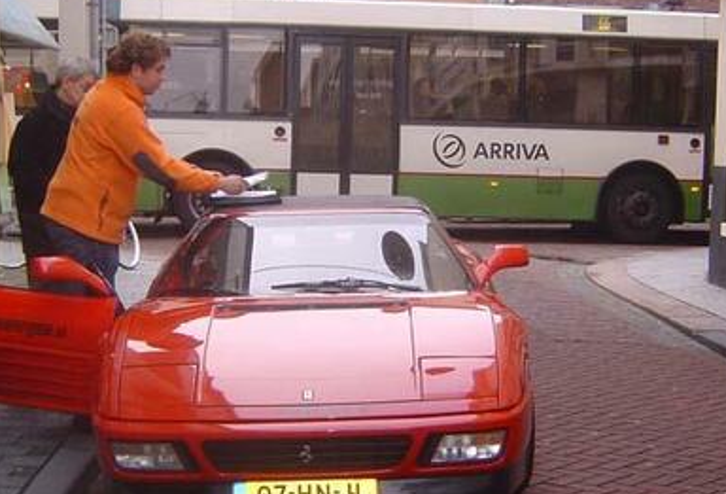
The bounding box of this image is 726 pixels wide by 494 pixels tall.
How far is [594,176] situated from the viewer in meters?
19.8

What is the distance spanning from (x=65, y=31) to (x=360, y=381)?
22.6ft

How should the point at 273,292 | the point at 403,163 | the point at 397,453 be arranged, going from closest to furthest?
1. the point at 397,453
2. the point at 273,292
3. the point at 403,163

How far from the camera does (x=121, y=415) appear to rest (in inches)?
229

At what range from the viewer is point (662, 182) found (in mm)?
20044

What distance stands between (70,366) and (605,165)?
13531 mm

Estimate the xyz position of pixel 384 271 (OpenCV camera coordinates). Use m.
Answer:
(0.10, 0.11, 6.94)

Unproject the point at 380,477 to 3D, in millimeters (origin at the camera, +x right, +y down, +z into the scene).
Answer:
(67, 862, 5677)

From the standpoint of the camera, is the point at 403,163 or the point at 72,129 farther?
the point at 403,163

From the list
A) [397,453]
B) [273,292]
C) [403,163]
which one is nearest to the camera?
[397,453]

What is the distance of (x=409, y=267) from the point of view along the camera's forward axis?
23.0ft

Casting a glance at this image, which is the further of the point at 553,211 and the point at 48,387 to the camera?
the point at 553,211

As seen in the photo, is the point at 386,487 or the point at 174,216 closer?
the point at 386,487

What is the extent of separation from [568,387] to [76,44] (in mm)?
4907

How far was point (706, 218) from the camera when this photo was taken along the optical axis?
66.9ft

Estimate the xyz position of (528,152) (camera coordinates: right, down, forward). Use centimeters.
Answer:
(212, -121, 1958)

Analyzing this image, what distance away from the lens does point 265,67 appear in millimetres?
19242

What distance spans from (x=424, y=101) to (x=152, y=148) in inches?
486

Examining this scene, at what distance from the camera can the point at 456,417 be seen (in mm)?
5722

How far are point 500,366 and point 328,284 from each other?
3.63 ft

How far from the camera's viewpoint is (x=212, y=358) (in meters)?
5.96

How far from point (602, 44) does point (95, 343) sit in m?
13.8

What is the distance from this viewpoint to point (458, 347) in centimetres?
606
